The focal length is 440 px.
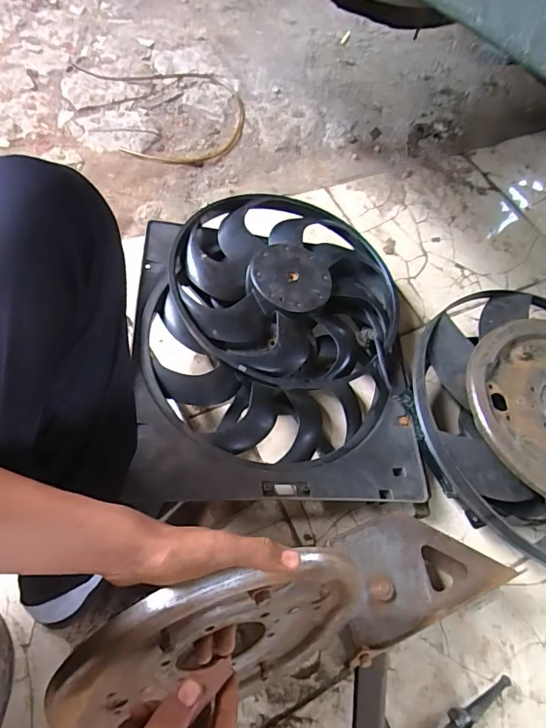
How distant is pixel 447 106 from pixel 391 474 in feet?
2.892

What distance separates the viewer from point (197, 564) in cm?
33.0

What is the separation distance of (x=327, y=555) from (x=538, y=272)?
2.493 feet

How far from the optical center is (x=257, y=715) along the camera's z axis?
532mm

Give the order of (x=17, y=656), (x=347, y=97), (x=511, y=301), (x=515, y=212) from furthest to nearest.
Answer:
(x=347, y=97) → (x=515, y=212) → (x=511, y=301) → (x=17, y=656)

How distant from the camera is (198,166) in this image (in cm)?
97.2

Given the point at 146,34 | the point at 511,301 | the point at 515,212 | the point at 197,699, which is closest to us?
the point at 197,699

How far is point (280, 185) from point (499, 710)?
3.114ft

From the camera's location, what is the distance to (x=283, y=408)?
0.695 m

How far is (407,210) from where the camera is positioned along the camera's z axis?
92.8cm

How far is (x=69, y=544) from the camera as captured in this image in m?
0.317

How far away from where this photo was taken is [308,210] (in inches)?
31.47

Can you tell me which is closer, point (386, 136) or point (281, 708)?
point (281, 708)

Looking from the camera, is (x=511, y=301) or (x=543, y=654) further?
(x=511, y=301)

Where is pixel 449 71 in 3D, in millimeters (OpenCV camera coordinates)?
(429, -712, 1081)

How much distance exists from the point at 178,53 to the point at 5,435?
44.33 inches

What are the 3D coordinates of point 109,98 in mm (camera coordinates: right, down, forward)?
(-378, -613, 1024)

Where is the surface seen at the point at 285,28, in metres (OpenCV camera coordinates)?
(0.032, -0.887, 1.174)

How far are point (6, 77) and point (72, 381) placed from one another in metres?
1.003

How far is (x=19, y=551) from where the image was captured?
1.004 feet

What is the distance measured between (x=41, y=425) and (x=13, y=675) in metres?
0.378

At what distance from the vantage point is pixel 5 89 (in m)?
0.982

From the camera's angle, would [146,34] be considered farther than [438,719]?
Yes
